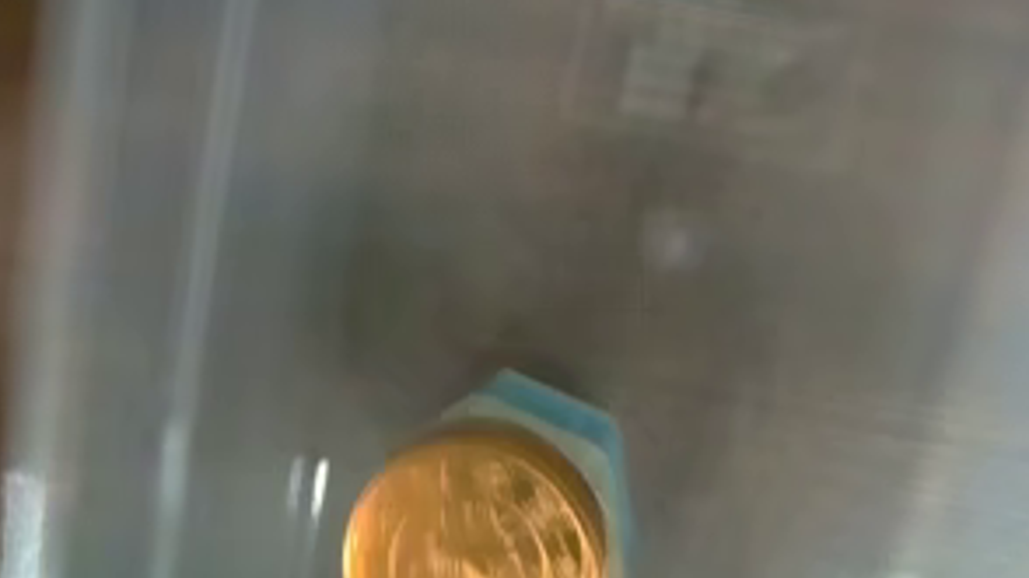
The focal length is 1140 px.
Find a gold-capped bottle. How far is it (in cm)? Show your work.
Location: (474, 562)
Endpoints: (353, 514), (623, 550)
Size in pixels = sqrt((623 - 353)**2 + (550 - 514)**2) = 272 px
Real size ~ 4.0 cm
Distance from the camera = focal length * real size / size in pixels = 1140 * 4.0 / 272 = 16.8 cm
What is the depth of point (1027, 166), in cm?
20.1
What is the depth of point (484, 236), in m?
0.212
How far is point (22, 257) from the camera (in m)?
0.220
